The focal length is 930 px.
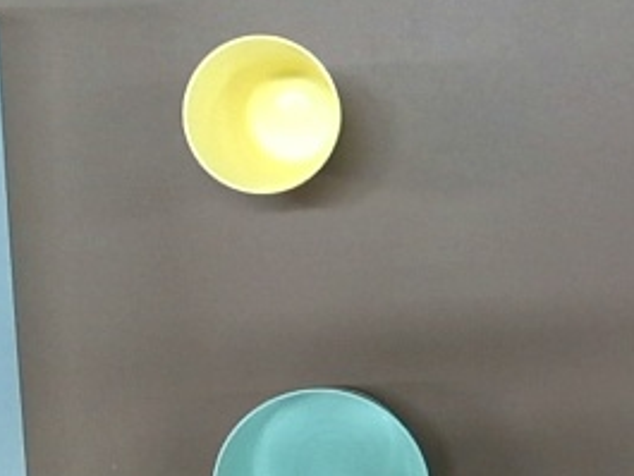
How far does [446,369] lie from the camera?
0.537 m

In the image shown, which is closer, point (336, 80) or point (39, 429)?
point (336, 80)

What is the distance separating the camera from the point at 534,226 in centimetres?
51.7

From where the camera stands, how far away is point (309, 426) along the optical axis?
1.809 feet

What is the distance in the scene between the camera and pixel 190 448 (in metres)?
0.568

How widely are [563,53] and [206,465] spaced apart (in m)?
0.318

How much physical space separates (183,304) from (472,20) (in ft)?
0.766

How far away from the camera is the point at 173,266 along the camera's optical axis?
553 millimetres

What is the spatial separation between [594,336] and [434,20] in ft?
0.661

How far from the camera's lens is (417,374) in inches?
21.25

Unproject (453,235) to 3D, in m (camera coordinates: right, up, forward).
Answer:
(0.078, 0.001, 0.525)

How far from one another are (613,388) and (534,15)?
0.218 m

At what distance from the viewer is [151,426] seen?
1.872ft

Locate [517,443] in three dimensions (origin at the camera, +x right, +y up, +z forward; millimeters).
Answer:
(118, -121, 536)

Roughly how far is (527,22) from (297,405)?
0.255 metres

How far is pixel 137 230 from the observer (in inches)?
21.76

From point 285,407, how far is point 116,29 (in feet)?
0.775

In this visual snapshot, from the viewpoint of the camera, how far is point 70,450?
57.9cm

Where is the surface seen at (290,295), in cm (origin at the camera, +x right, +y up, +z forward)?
(-1.4, -3.3, 54.4)

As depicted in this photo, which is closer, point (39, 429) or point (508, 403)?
point (508, 403)
